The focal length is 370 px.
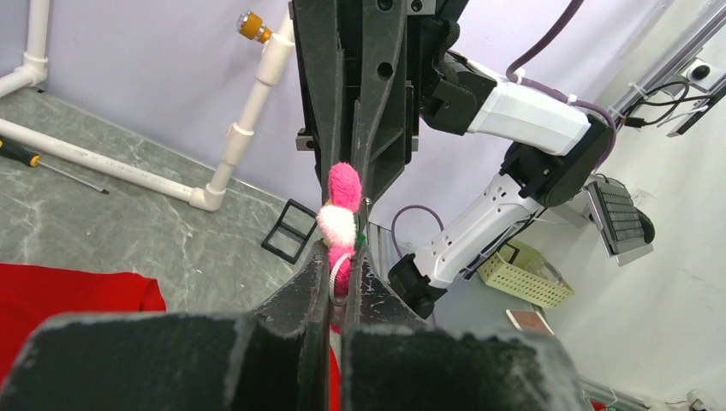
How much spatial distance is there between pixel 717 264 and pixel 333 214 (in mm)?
1760

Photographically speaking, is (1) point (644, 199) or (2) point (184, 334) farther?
(1) point (644, 199)

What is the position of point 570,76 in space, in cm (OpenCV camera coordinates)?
(44.2, -27.8, 77.6)

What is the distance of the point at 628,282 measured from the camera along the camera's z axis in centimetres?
135.2

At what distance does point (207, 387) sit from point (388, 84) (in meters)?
0.172

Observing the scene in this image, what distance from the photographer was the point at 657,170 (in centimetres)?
108.6

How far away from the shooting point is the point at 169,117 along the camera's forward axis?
2.446 ft

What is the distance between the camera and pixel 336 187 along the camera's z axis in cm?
13.1

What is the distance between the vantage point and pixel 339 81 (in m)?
0.184

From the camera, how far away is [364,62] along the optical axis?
18.3 centimetres

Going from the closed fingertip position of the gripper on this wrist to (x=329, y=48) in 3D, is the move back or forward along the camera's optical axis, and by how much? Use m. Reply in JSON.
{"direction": "forward", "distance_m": 0.036}

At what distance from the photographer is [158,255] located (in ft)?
1.766

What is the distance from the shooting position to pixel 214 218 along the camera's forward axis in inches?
25.64

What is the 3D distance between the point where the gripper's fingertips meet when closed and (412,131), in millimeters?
108

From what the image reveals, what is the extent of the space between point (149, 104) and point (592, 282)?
4.856 ft

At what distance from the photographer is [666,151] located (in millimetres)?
1052

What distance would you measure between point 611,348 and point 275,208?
158.6 centimetres

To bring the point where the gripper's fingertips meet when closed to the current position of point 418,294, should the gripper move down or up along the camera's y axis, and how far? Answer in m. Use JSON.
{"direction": "down", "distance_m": 0.117}

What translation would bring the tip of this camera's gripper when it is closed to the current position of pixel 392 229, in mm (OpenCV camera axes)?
(81, 34, 755)

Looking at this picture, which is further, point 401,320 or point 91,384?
point 401,320

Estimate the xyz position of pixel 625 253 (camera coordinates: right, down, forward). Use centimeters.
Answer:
(51.5, 8.9, 71.6)

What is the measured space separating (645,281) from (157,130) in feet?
5.388

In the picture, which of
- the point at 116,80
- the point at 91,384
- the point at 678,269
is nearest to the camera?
the point at 91,384

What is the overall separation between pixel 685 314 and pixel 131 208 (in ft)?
6.299

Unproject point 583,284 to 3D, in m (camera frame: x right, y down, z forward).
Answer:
(0.810, 0.281, 1.340)

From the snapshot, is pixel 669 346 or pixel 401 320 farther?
pixel 669 346

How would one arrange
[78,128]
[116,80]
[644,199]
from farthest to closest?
[644,199], [116,80], [78,128]
